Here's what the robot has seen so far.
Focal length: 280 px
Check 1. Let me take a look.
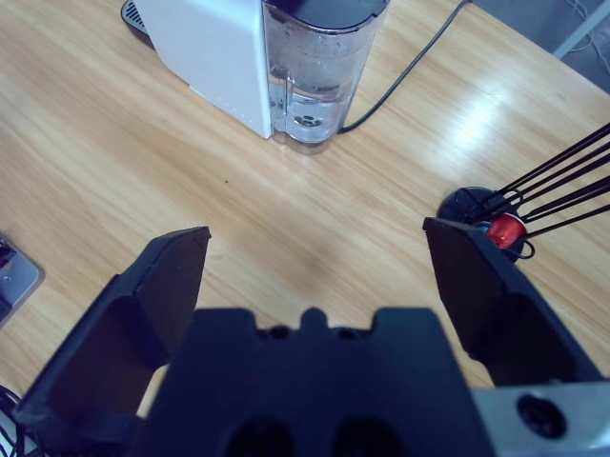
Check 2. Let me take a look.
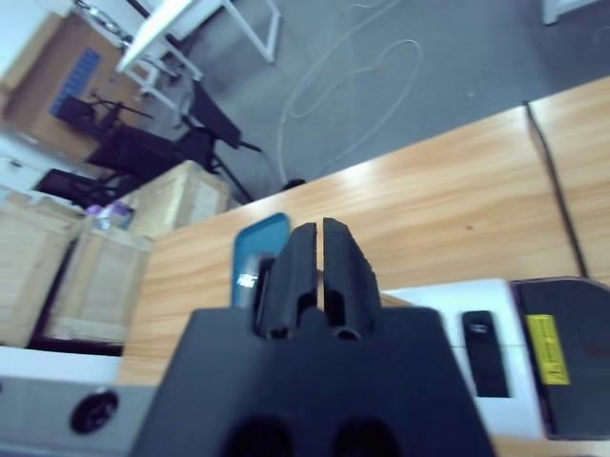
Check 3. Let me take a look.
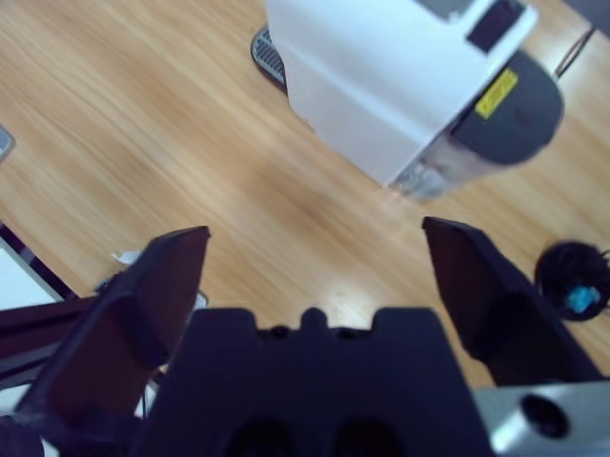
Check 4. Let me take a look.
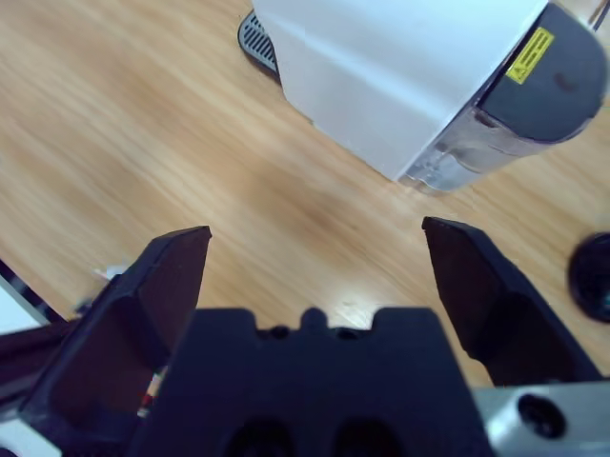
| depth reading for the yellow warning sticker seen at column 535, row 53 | 7.2 in |
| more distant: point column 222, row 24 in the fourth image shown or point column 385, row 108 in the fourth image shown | Point column 222, row 24 in the fourth image shown |
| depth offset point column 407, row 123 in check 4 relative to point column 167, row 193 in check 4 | -4.8 in |
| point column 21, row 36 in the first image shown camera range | 14.3 in |
